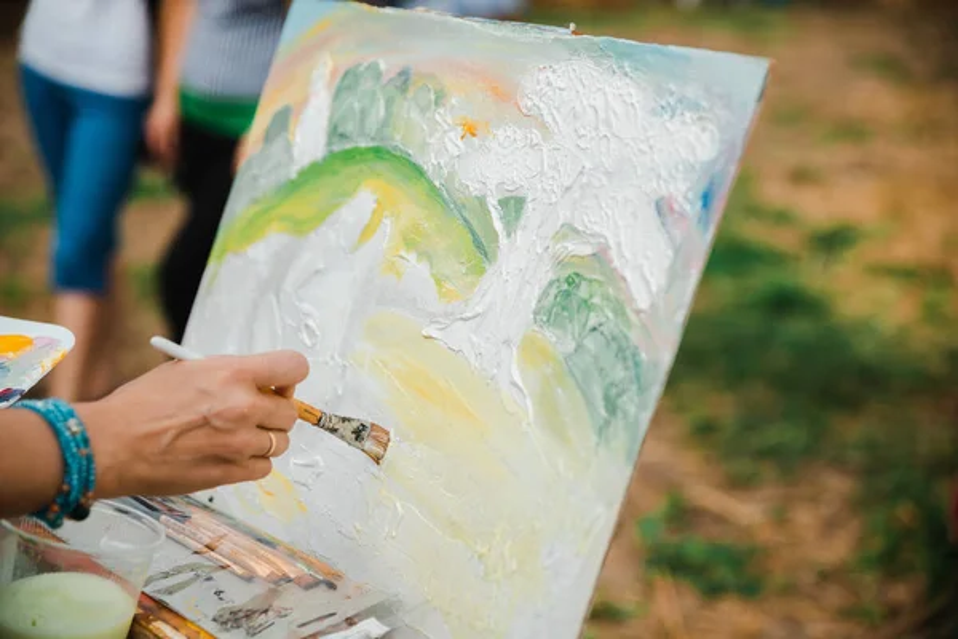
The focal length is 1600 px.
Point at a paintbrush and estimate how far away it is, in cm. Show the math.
Location: (310, 414)
Edges: (150, 341), (387, 449)
Apparent span = √((387 − 150)² + (449 − 341)²) = 260 px
True span ≈ 17.9 cm
Distance = focal length × true span / apparent span = 1600 × 17.9 / 260 = 110.2 cm
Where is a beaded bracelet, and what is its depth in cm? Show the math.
Location: (72, 462)
Edges: (59, 400), (75, 519)
Apparent span = √((75 − 59)² + (519 − 400)²) = 120 px
True span ≈ 7.2 cm
Distance = focal length × true span / apparent span = 1600 × 7.2 / 120 = 96.0 cm
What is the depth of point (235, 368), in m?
0.999
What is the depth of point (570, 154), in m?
1.092
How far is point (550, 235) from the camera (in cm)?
109.3
